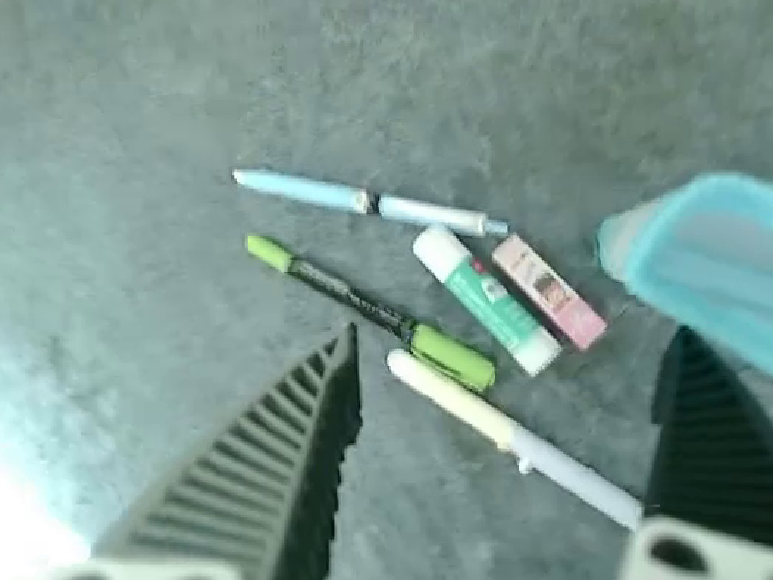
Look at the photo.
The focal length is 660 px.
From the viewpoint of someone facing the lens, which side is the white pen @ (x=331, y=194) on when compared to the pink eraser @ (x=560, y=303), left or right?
right

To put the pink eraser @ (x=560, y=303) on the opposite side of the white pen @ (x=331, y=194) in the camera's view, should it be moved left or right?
left

